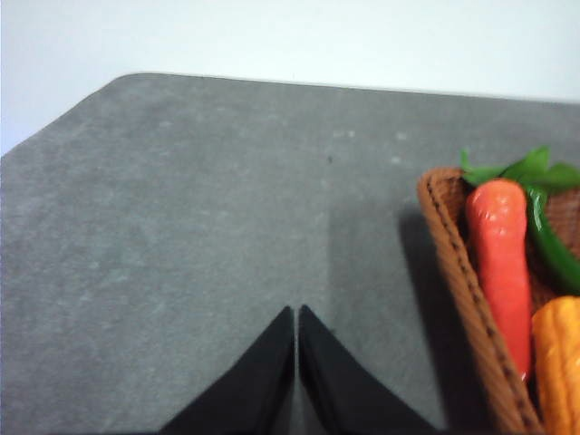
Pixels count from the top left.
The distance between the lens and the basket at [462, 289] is two hundred twenty-one millimetres.
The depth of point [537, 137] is five hundred eighty-three millimetres.
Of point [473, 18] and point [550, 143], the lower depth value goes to point [550, 143].
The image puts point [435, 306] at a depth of two hundred ninety-nine millimetres.
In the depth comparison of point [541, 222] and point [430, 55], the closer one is point [541, 222].
